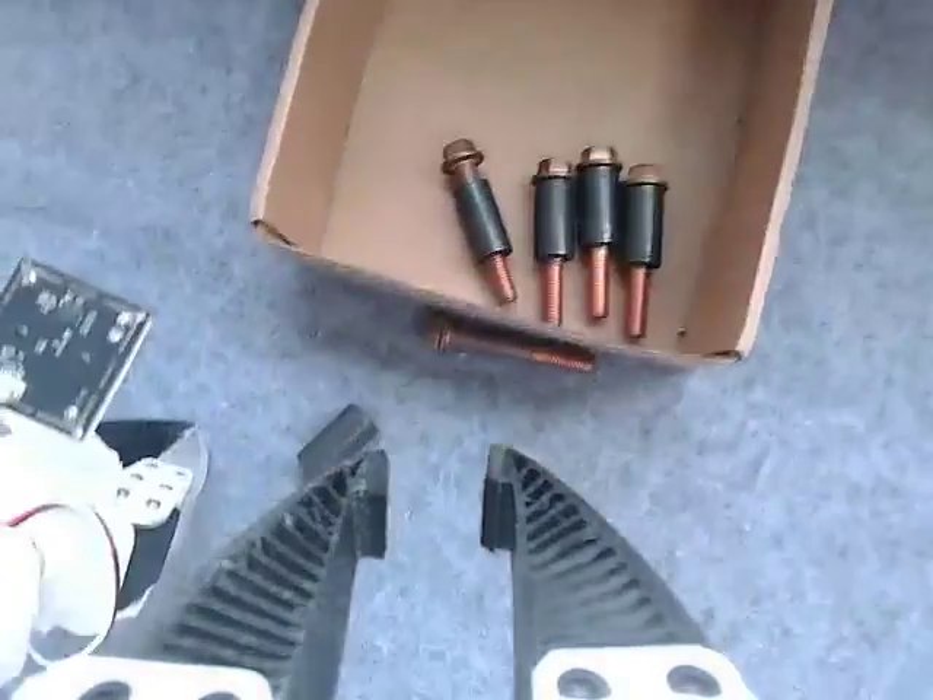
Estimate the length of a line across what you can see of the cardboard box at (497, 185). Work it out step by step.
Real size ≈ 19.2 cm
Endpoints: (257, 185), (790, 185)
Size in pixels = 790 - 257 = 533 px
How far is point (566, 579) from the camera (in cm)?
9.0
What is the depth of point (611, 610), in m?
0.085
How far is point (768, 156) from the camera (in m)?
0.254
